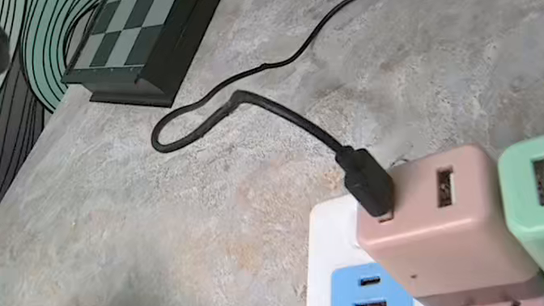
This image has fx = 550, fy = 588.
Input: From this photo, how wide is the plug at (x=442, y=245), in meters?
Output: Roughly 0.037 meters.
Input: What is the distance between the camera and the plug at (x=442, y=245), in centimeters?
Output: Roughly 15.8 centimeters.
